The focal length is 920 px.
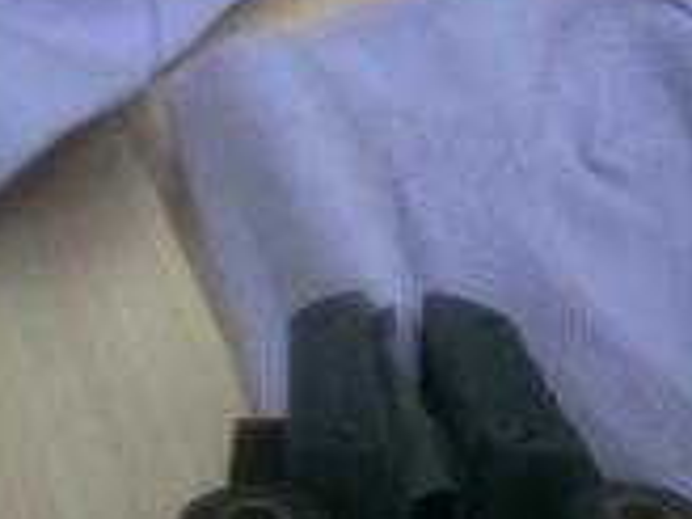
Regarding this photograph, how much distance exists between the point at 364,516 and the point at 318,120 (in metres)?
0.061

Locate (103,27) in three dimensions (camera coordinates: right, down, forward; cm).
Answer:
(-3.9, -3.7, 14.6)

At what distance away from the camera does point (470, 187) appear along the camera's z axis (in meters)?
0.121

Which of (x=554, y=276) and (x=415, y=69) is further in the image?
(x=415, y=69)

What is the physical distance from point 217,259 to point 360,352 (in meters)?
0.044

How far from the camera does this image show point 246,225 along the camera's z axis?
0.115 m

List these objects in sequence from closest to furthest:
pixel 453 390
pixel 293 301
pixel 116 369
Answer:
pixel 453 390 < pixel 293 301 < pixel 116 369

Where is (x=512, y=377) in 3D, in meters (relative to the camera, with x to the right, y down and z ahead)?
(0.015, 0.011, 0.083)

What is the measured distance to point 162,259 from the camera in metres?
0.134

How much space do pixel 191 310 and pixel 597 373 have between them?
0.187ft

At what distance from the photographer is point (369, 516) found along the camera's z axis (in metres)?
0.072

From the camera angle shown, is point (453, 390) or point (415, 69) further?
point (415, 69)

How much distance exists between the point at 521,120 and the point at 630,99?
0.015m

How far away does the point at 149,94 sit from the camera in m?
0.145

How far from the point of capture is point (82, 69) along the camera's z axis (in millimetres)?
139

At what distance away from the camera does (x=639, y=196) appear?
120 mm

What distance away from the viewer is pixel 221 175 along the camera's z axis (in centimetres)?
12.1

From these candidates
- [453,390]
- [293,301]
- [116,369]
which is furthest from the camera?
[116,369]

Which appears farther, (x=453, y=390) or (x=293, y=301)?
(x=293, y=301)

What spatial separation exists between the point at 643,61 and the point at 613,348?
0.166 feet

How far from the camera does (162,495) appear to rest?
117 millimetres

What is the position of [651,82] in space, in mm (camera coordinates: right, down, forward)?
(42, -24, 130)

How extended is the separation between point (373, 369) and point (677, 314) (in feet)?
0.144
